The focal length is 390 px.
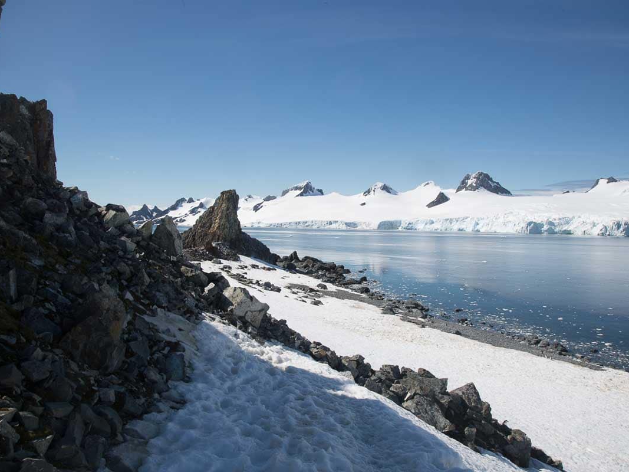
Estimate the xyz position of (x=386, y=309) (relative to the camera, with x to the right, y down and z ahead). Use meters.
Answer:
(5.00, 5.13, 27.64)

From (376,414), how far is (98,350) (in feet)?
17.8

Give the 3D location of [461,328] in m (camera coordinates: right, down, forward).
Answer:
(9.20, 5.78, 24.93)

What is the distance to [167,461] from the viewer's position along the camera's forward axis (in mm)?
5239

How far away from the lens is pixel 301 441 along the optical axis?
632 cm

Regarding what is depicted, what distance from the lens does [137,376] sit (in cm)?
668

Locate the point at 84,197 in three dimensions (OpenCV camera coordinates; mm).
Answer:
(-6903, -1153, 11580)

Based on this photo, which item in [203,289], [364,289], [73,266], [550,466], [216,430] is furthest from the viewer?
[364,289]

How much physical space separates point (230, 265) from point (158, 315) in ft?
87.6

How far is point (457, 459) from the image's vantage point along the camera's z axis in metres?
6.84

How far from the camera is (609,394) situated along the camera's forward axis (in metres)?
15.8

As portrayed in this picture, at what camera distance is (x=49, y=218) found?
8.39 metres

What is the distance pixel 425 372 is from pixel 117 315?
34.0ft

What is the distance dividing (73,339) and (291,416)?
3894 millimetres

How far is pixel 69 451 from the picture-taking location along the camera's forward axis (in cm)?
433

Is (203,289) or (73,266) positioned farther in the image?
(203,289)

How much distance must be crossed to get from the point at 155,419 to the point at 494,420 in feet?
29.4

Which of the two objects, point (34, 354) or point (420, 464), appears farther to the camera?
point (420, 464)

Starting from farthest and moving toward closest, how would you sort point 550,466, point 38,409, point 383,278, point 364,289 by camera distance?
point 383,278 > point 364,289 > point 550,466 > point 38,409

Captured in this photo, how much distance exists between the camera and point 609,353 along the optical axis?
2149cm

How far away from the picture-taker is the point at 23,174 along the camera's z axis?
872cm

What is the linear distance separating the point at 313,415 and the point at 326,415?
0.28 metres

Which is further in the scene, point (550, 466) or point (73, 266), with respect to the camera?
point (550, 466)
